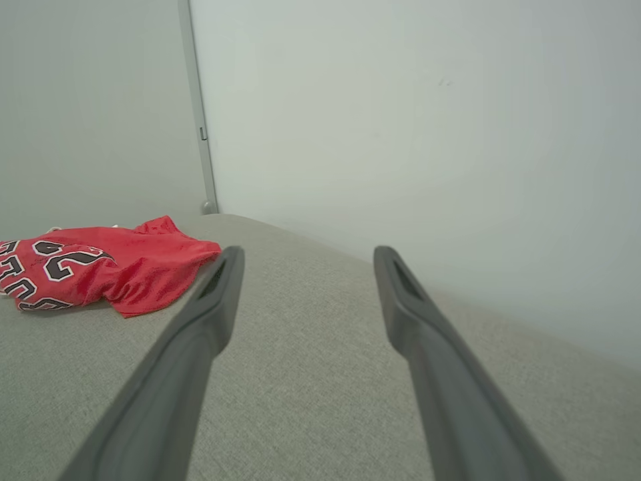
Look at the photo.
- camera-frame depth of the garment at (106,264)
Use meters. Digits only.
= 0.371
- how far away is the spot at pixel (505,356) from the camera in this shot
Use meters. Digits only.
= 0.343
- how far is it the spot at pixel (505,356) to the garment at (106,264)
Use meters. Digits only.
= 0.455
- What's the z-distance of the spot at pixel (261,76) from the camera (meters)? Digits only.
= 0.734
